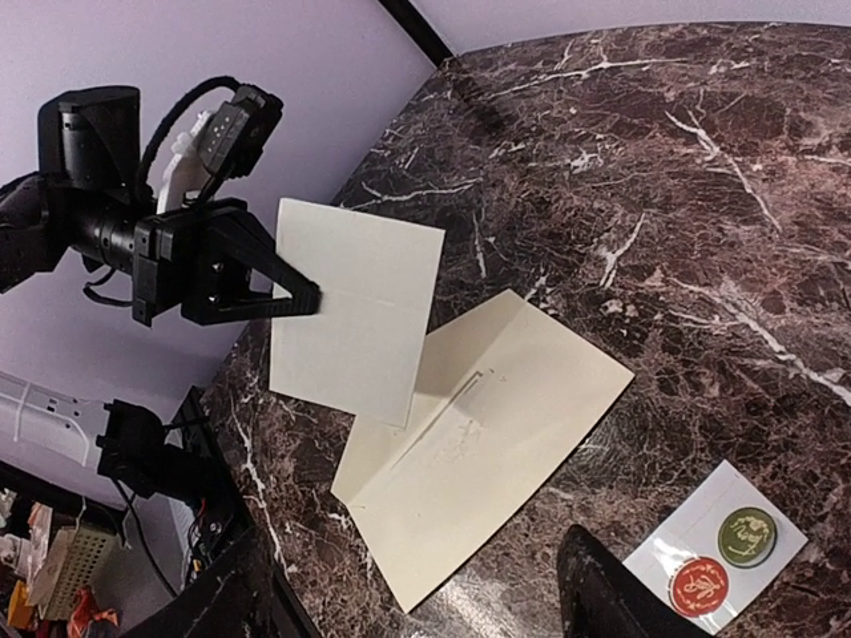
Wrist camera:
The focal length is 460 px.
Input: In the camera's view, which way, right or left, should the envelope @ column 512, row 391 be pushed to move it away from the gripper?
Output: right
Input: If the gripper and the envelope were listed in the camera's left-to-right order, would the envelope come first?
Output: no
